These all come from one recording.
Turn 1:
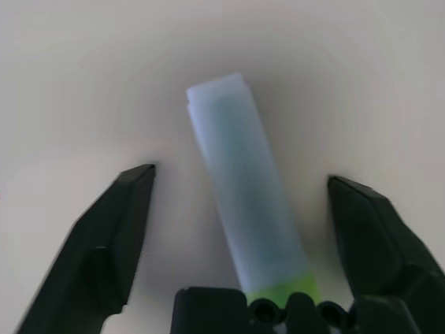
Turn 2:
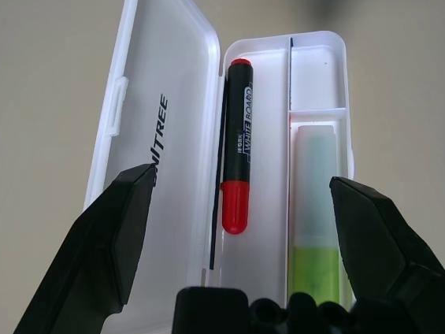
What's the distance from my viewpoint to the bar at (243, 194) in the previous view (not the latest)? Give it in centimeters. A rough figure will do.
It's roughly 11 centimeters from the lens.
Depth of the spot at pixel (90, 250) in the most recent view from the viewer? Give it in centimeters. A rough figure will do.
Its depth is about 8 centimeters.
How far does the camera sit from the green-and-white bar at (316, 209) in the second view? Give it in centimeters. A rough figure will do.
It's 19 centimeters away.
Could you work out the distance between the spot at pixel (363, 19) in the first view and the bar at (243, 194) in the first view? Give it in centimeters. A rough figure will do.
About 8 centimeters apart.
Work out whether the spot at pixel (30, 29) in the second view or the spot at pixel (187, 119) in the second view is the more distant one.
I think the spot at pixel (30, 29) in the second view.
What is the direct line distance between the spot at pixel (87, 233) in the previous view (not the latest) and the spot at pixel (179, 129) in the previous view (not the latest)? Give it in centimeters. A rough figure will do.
approx 6 centimeters
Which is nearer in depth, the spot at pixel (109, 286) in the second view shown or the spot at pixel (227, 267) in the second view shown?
The closer one is the spot at pixel (109, 286) in the second view shown.
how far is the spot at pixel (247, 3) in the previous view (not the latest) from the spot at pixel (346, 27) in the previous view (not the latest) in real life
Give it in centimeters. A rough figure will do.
They're about 4 centimeters apart.
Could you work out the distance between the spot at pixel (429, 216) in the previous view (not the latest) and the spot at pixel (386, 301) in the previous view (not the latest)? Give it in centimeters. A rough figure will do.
~6 centimeters
